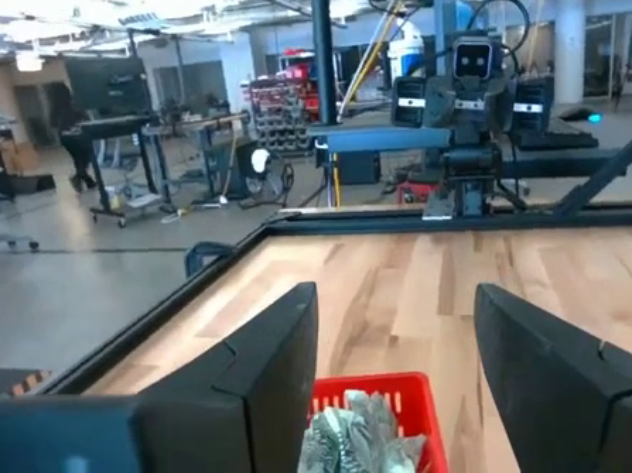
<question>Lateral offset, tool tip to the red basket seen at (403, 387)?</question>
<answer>right by 1.9 cm</answer>
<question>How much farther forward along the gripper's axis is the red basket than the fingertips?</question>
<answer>13.5 cm</answer>
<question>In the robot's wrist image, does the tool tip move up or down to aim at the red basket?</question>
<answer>down</answer>
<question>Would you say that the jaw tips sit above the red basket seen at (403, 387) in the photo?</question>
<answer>yes</answer>
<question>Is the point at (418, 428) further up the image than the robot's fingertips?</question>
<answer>no</answer>
